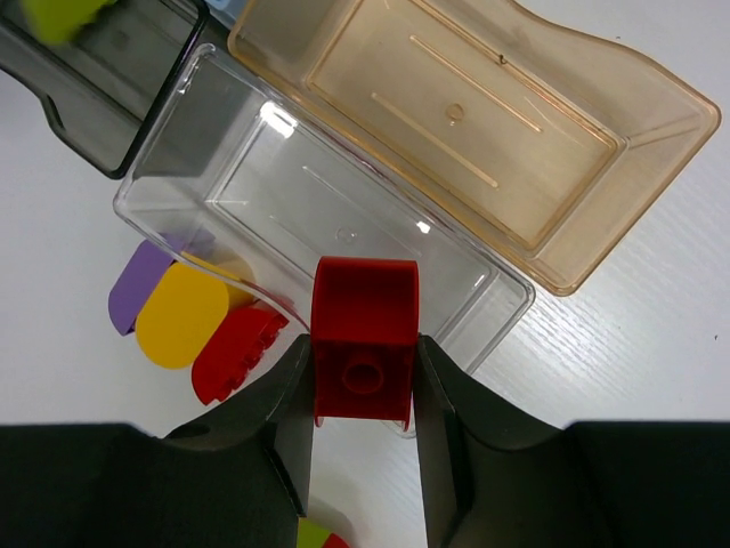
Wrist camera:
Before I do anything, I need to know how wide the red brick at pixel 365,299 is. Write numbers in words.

thirty millimetres

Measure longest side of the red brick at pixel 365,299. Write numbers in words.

fifty-two millimetres

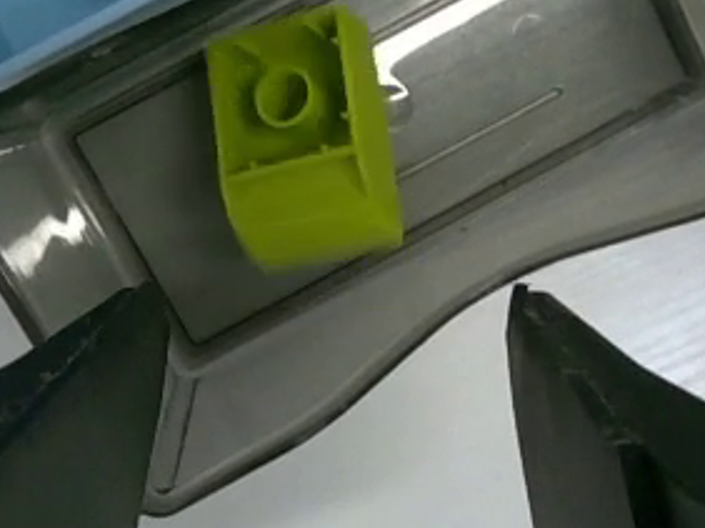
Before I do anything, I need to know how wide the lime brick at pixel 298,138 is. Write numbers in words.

thirty-seven millimetres

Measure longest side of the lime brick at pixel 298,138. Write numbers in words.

fifty-seven millimetres

